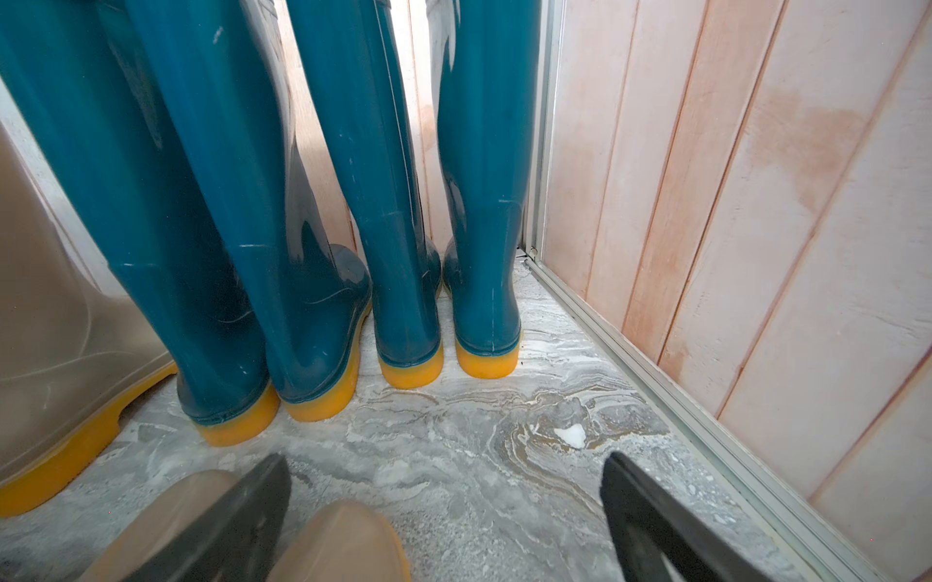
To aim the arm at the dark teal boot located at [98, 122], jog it 5.9 in to the left and 3.3 in up.
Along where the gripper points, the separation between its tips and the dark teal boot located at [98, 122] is 3.5 in.
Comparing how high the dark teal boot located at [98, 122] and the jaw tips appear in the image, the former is higher.
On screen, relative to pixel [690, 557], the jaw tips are higher.
